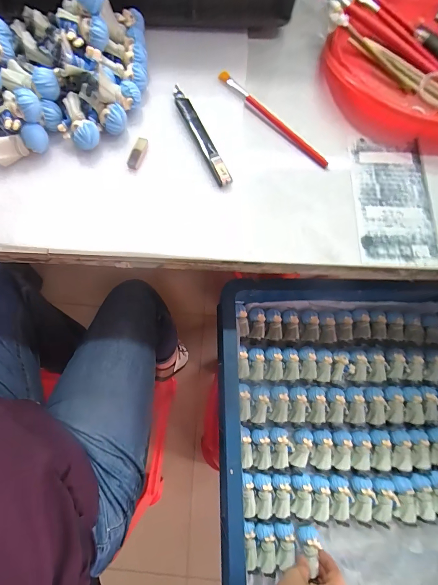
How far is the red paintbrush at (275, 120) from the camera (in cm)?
32.7
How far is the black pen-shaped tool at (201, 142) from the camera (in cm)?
31.5
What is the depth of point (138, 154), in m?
0.305
